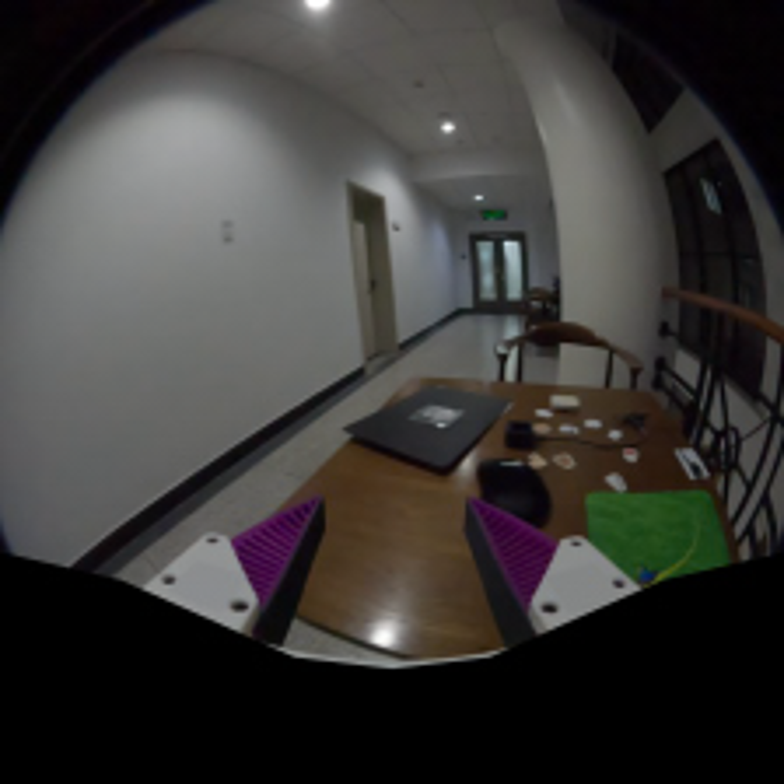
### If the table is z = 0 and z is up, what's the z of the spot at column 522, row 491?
2.5 cm

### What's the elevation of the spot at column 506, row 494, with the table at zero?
2.0 cm

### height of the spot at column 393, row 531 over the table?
0.0 cm

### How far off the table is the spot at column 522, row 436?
2.3 cm

